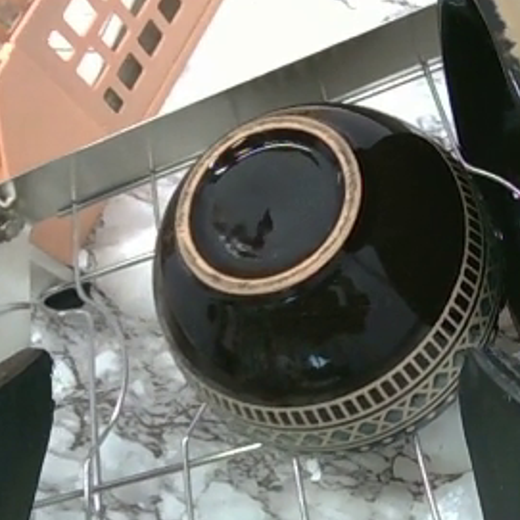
Could a parallel gripper set to 4 centimeters close around the glossy black bowl @ [329, 265]? Yes or no?

No

Give me the depth of the glossy black bowl @ [329, 265]. [cm] Tell me briefly.

Close to 18.8 centimeters.

